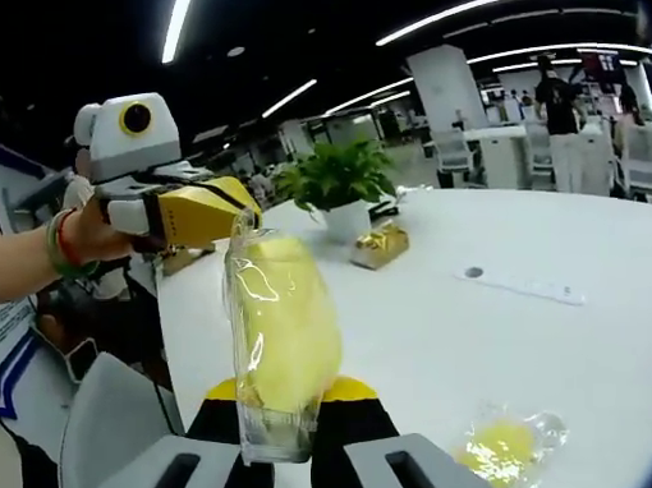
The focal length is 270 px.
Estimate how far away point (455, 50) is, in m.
3.462
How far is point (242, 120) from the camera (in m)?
5.442
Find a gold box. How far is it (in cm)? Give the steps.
Pixel: (385, 243)
Edge pixels: (370, 232), (388, 262)
Apparent size = √((388 - 370)² + (262 - 232)²) = 35 px
Physical size ≈ 8.6 cm
Depth = focal length × physical size / apparent size = 270 × 8.6 / 35 = 66.3 cm
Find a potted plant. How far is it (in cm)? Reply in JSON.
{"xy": [334, 182], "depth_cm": 74.1}
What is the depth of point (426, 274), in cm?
53.8
